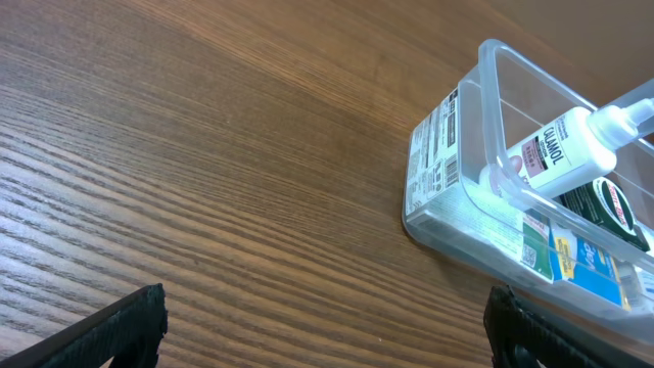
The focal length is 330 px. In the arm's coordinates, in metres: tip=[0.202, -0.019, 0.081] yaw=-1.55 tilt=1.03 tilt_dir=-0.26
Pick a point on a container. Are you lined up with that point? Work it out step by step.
Container: at (480, 204)
Where the gripper would land if it went straight down: (246, 331)
Gap right in the image ~ 0.134 m
Gap up in the image ~ 0.080 m
Image right, in the arm's axes = (cos(yaw), sin(yaw)) = (cos(-1.55), sin(-1.55)) = (0.021, -1.000)
Image up, in the arm's axes = (-sin(yaw), cos(yaw)) = (1.000, 0.021)
Move = gap right * image right + gap up * image up = 0.134 * (0.021, -1.000) + 0.080 * (1.000, 0.021) = (0.083, -0.132) m
Goal = tip + move = (0.202, -0.019) + (0.083, -0.132) = (0.285, -0.151) m
Length of the move = sqrt(0.083**2 + (-0.132)**2) = 0.156 m
Lined up (within 0.02 m)? 0.156 >= 0.02, so no
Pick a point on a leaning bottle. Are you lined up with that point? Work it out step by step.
Leaning bottle: at (557, 153)
Where the gripper would land if it went straight down: (246, 331)
Gap right in the image ~ 0.191 m
Gap up in the image ~ 0.121 m
Image right, in the arm's axes = (cos(yaw), sin(yaw)) = (cos(-1.55), sin(-1.55)) = (0.021, -1.000)
Image up, in the arm's axes = (-sin(yaw), cos(yaw)) = (1.000, 0.021)
Move = gap right * image right + gap up * image up = 0.191 * (0.021, -1.000) + 0.121 * (1.000, 0.021) = (0.125, -0.188) m
Goal = tip + move = (0.202, -0.019) + (0.125, -0.188) = (0.327, -0.207) m
Length of the move = sqrt(0.125**2 + (-0.188)**2) = 0.226 m
Lined up (within 0.02 m)? 0.226 >= 0.02, so no
